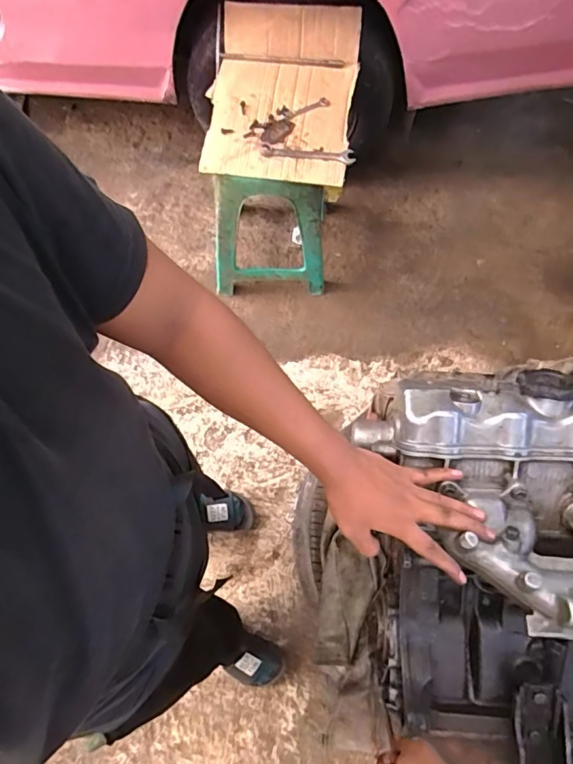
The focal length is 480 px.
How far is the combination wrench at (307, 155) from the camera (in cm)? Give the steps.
Edges: (260, 153), (354, 158)
True span parallel to the image plane ≈ 20.4 cm
Span in pixels = √((354 - 260)² + (158 - 153)²) = 94 px
Distance from the camera = focal length × true span / span in pixels = 480 × 20.4 / 94 = 104.2 cm
